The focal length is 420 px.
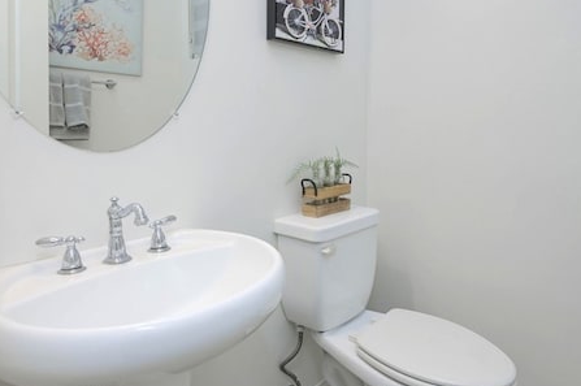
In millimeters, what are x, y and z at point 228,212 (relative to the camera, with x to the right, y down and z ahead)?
(-188, 56, 1278)

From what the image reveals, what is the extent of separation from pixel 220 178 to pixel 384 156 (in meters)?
0.80

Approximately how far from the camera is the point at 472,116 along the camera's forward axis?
150cm

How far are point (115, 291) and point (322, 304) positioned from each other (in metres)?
0.66

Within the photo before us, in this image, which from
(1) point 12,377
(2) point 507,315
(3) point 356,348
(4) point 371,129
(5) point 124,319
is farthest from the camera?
(4) point 371,129

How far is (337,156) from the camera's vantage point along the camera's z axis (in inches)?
64.7

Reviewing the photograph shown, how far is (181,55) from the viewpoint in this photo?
1.13 m

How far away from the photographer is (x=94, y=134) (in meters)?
0.99

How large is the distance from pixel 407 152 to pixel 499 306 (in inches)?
26.1

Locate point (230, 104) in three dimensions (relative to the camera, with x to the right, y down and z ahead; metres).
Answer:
(-0.18, -0.27, 1.25)

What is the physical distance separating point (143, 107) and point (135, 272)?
415mm

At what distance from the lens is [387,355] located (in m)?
1.17

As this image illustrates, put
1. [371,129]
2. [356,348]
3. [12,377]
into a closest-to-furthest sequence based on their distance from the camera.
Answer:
[12,377] < [356,348] < [371,129]

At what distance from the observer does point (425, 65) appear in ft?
5.21

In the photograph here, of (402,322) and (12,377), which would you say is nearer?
(12,377)

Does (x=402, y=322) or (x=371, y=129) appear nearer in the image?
(x=402, y=322)

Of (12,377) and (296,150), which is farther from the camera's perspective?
(296,150)

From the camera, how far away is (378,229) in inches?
71.8

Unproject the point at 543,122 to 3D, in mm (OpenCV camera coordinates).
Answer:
(854, -237, 1352)

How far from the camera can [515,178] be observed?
144 centimetres

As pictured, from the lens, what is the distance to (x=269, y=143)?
1.38 meters

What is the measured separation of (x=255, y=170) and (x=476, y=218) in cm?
85

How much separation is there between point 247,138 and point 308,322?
2.06 ft
